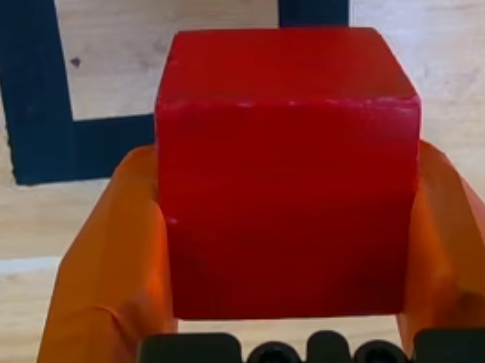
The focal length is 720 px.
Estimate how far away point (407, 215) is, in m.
0.112
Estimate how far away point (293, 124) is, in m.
0.105
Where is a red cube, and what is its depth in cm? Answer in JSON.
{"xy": [286, 126], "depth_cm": 10.5}
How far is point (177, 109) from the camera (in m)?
0.105
